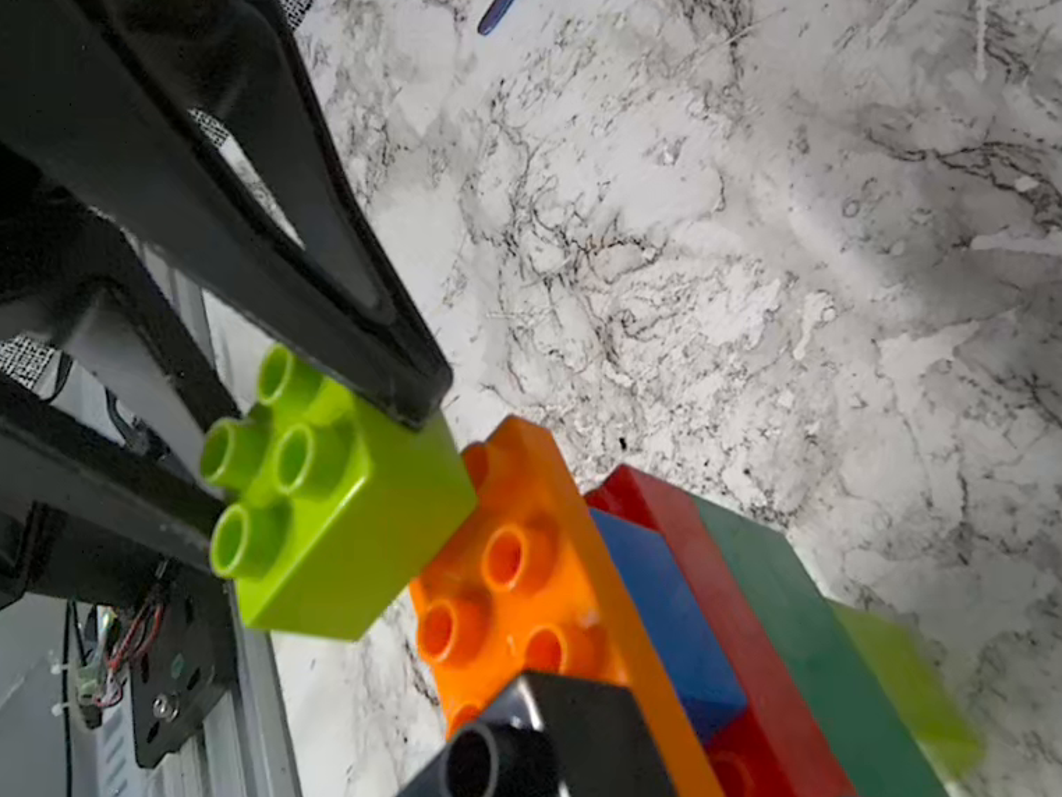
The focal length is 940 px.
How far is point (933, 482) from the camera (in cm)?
23.1
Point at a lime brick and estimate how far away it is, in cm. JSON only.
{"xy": [339, 520], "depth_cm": 12.6}
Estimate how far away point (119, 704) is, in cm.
47.6
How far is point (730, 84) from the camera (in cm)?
32.7
